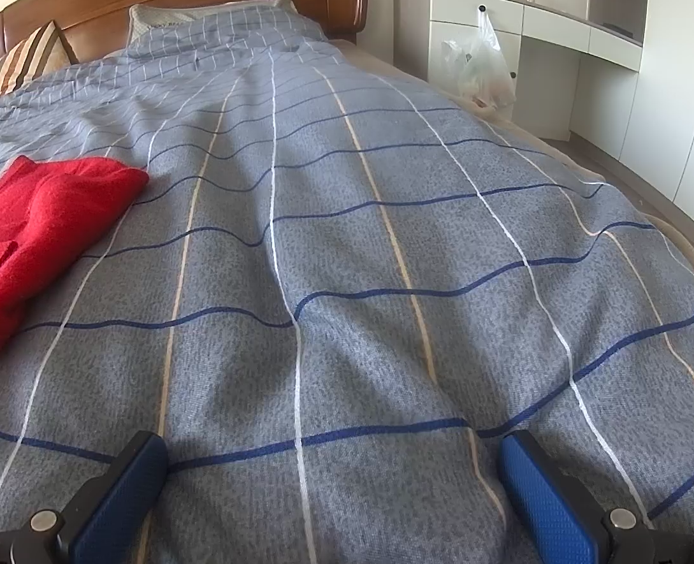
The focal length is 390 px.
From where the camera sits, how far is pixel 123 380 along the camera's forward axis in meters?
0.098

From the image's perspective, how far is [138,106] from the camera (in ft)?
1.266

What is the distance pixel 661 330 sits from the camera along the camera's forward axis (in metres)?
0.101

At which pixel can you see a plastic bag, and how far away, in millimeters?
(480, 61), 1251 millimeters

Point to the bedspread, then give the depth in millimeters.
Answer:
(390, 266), 139 millimeters

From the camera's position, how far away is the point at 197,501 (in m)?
0.076

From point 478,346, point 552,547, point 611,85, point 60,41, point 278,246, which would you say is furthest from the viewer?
point 611,85

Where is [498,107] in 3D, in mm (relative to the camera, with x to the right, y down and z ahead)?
(601, -707, 1379)

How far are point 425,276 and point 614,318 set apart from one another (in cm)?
6.8

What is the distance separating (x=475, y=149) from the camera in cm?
20.6

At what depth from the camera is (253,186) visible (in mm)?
198

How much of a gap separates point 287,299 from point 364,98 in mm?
186

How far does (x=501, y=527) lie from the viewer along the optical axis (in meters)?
0.066

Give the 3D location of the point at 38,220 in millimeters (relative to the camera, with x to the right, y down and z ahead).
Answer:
(-152, -36, 150)

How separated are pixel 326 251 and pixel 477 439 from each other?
0.287 feet

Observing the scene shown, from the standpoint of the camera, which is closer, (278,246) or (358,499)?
(358,499)

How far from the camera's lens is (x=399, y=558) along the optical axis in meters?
0.066

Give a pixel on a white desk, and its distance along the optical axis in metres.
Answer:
[535,26], 1.205 metres

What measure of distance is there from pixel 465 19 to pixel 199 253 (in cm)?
150.9

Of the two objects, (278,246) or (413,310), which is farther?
(278,246)
